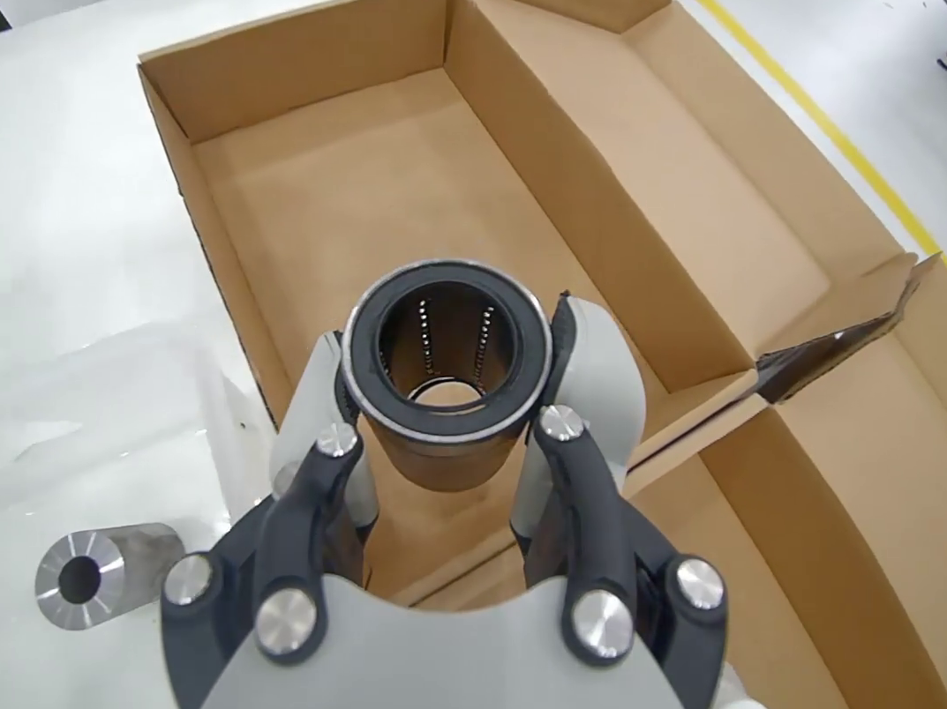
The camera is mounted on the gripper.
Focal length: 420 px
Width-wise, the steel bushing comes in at 4 cm.
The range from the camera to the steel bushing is 16 cm.
